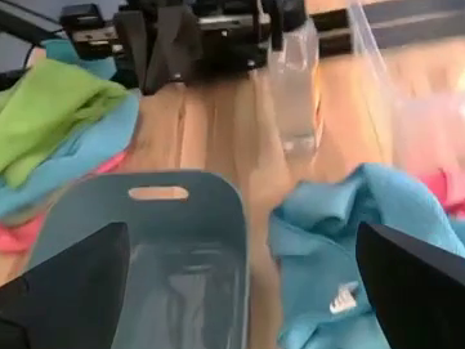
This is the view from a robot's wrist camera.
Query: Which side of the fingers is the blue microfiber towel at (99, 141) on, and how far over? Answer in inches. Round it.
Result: 6 inches left
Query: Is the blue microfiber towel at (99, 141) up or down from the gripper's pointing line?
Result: down
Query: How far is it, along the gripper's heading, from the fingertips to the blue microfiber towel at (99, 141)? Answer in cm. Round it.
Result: 41 centimetres
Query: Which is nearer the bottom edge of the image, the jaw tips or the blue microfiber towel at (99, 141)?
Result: the jaw tips
